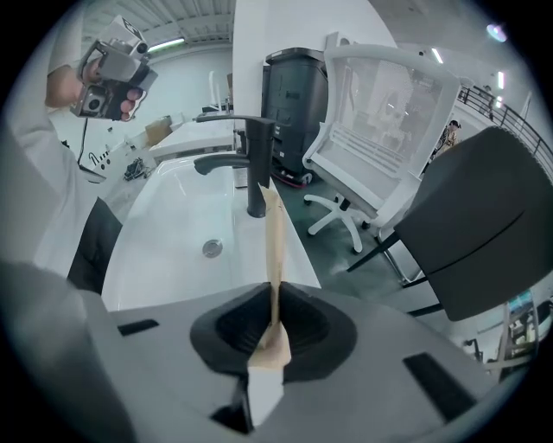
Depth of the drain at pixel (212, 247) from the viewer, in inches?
about 13.6 in

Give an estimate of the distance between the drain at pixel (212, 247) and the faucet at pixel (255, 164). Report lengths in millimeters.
about 271 mm

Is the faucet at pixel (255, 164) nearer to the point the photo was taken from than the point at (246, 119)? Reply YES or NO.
NO

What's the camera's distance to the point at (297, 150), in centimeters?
about 90.3 cm

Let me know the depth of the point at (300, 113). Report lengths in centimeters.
about 71.9 cm

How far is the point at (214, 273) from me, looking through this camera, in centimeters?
about 30.4 cm

